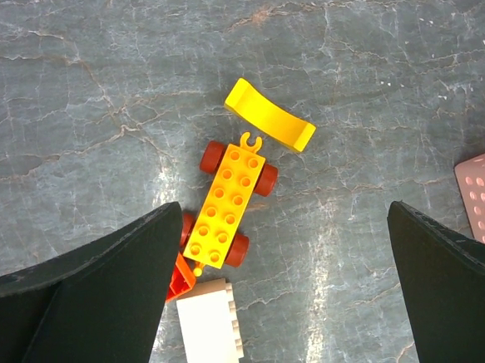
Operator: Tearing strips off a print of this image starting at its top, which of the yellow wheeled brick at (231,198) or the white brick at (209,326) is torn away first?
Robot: the yellow wheeled brick
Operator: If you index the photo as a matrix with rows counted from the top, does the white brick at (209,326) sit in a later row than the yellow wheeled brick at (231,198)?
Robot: yes
